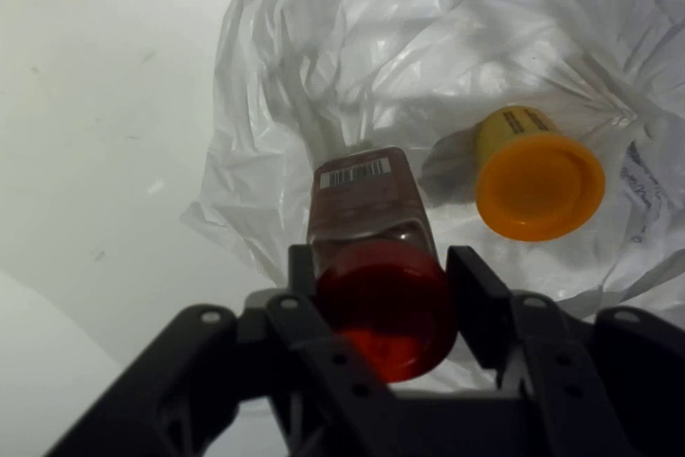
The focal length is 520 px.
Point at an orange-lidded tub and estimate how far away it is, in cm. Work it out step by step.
Location: (539, 190)
Edge pixels: (538, 111), (541, 241)
Size in the image = √((541 − 538)² + (241 − 111)²) = 130 px
Physical size ≈ 6.0 cm
Distance = focal length × physical size ÷ size in the image = 520 × 6.0 ÷ 130 = 24.0 cm
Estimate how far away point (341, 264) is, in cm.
14.8
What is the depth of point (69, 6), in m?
0.263
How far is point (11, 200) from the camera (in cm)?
33.5
